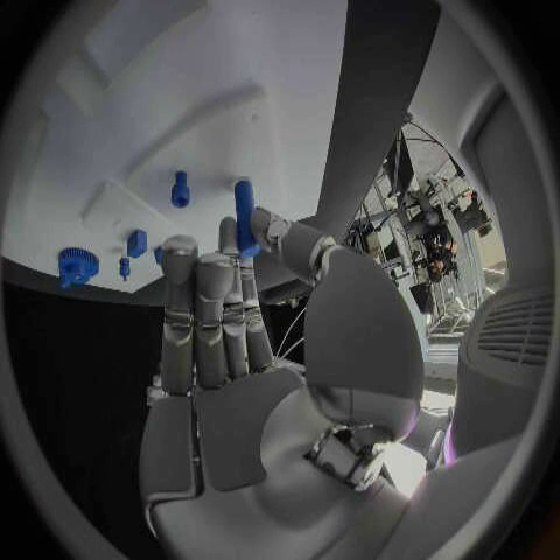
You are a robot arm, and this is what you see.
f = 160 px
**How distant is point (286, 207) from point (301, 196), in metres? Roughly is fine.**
About 0.02 m, straight-line.

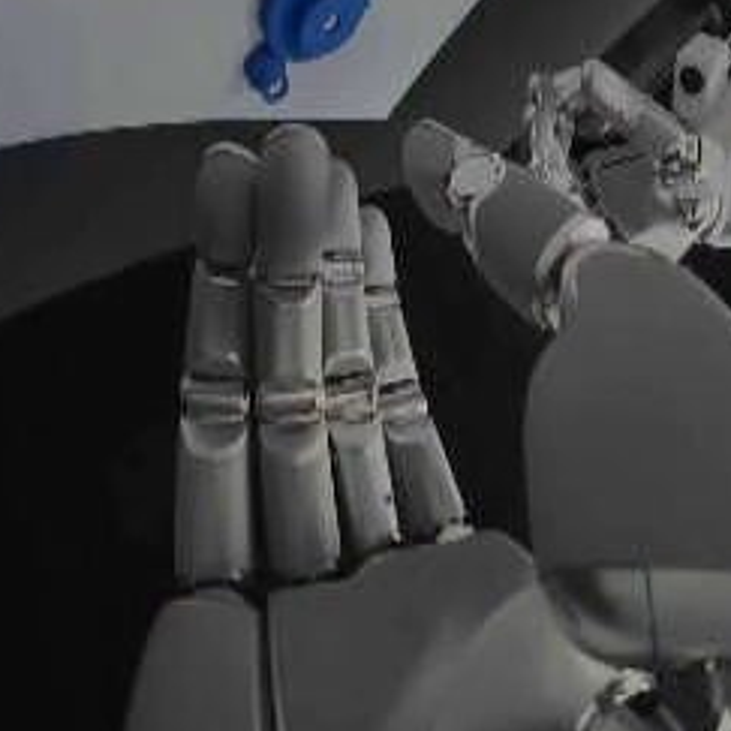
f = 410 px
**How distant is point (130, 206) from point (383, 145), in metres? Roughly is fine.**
About 0.27 m, straight-line.

